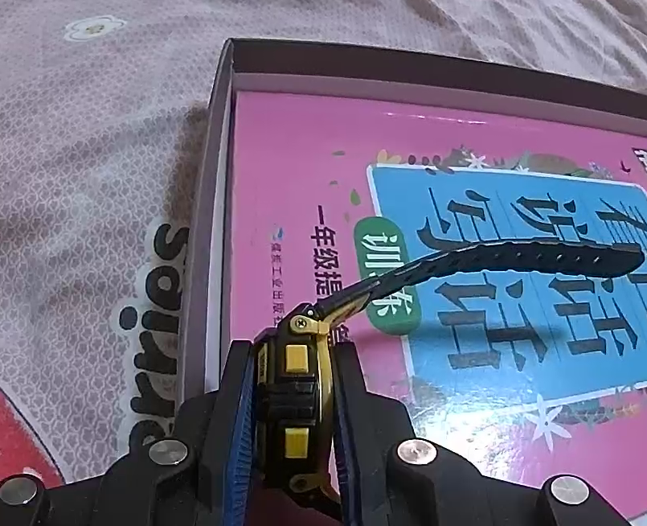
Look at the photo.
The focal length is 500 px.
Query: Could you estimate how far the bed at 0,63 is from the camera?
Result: 21.0 cm.
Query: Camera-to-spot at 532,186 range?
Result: 22.2 cm.
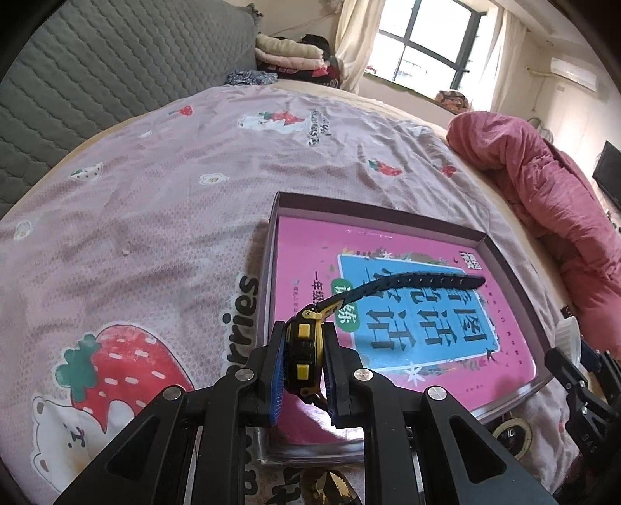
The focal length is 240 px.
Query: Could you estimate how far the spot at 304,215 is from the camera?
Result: 25.0 cm.
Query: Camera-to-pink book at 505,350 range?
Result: 17.8 cm.
